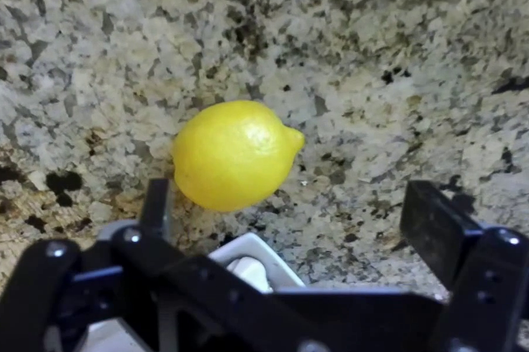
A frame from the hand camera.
In the horizontal range covered by the lemon and the speckled granite, is the lemon at the left or right end?
right

Which half of the photo, left or right, would you crop off to keep the speckled granite?
right

With image rows numbered from the top starting at zero, is the row number of the speckled granite larger than that of the lemon?
no

